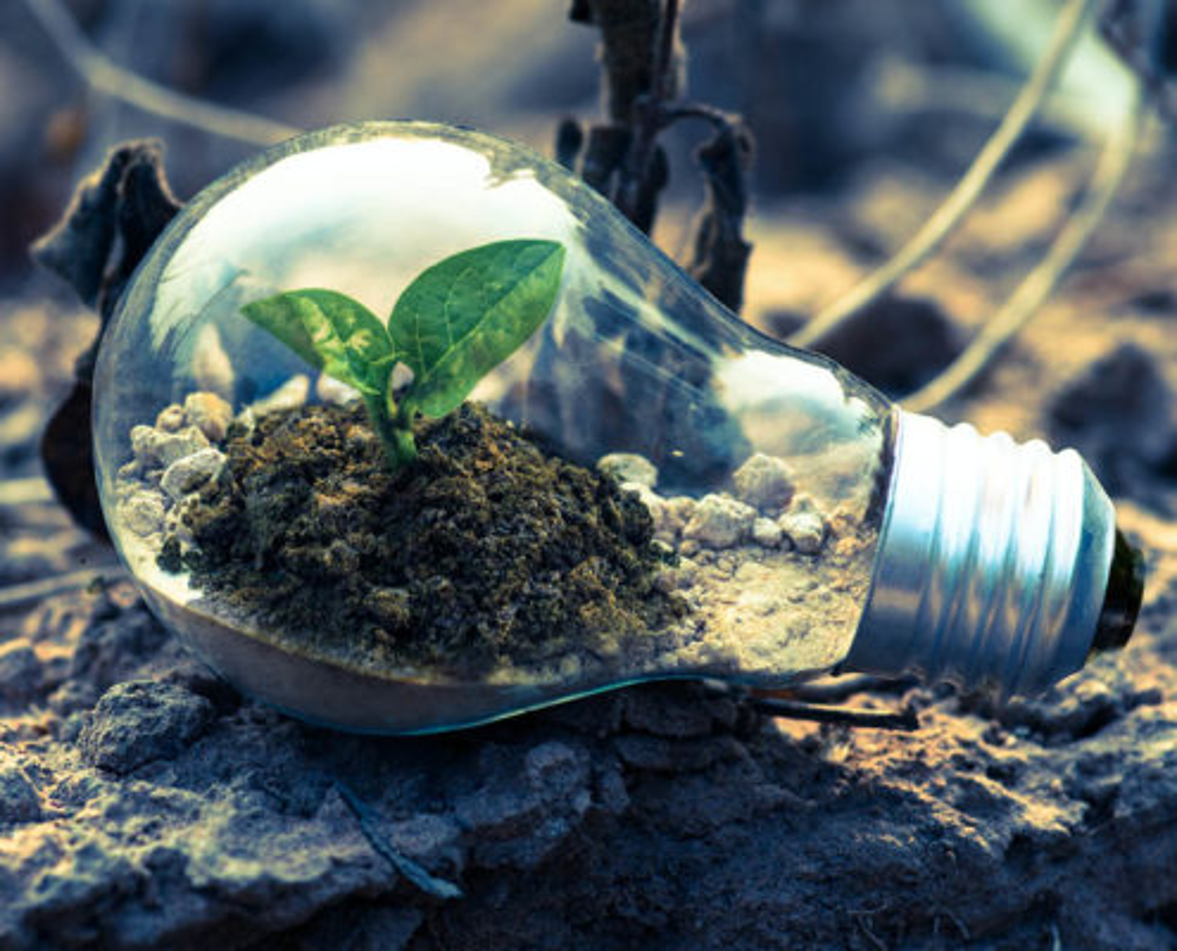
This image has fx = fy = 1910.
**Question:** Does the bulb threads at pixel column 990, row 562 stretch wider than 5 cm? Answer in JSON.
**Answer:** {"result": false}

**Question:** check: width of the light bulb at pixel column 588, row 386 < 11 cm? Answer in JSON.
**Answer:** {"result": true}

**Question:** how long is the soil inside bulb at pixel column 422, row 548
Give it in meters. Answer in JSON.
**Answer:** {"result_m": 0.050}

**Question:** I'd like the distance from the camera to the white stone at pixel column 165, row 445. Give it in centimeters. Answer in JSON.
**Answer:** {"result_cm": 19.7}

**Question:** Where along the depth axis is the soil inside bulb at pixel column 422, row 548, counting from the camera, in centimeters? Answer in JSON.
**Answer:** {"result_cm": 18.5}

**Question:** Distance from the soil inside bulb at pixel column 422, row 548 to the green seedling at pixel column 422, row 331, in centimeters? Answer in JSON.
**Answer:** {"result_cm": 2.1}

